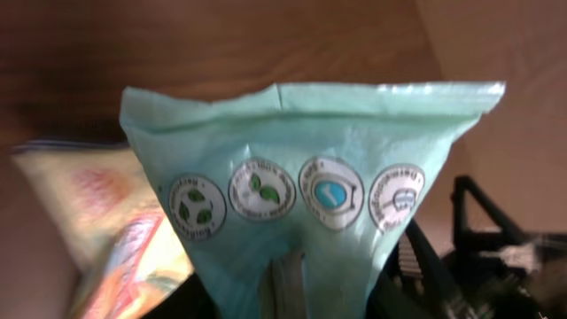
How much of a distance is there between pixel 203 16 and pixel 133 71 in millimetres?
114

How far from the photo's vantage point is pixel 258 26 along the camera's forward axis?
392mm

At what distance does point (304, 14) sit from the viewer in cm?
44.7

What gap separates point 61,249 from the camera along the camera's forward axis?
239 mm

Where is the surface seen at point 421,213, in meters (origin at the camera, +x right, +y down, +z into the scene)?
(0.261, 0.103, 0.551)

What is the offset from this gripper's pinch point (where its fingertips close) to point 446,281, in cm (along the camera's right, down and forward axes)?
(12.3, 5.8, 12.1)

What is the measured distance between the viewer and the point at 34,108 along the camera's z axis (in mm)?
242

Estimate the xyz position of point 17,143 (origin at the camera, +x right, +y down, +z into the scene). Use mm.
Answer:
(-219, -14, 232)

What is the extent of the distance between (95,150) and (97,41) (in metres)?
0.107

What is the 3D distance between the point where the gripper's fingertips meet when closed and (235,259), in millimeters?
35

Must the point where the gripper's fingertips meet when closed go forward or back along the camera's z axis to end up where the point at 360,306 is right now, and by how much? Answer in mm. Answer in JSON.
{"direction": "back", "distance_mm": 28}

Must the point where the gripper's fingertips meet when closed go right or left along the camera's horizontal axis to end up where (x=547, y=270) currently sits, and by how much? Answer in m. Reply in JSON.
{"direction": "right", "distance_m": 0.182}

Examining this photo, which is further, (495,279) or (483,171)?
(483,171)

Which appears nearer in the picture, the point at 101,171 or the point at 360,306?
the point at 360,306

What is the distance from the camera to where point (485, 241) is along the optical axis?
28.0 cm

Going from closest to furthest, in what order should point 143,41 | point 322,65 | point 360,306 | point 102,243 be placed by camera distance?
point 360,306
point 102,243
point 143,41
point 322,65

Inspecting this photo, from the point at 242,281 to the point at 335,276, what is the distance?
0.021 m

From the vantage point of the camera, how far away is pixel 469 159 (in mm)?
717

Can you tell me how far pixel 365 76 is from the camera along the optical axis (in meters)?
0.511

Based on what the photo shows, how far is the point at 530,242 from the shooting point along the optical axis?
0.253m

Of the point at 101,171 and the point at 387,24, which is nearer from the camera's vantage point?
the point at 101,171

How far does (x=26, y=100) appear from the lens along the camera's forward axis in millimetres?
239

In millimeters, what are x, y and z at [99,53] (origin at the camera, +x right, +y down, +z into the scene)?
(-180, -103, 276)

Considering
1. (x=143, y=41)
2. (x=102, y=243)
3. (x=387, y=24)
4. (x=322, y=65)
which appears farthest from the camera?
(x=387, y=24)

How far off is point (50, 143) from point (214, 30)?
21.4 centimetres

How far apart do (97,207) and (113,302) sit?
3.35 inches

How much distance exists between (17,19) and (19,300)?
0.231 m
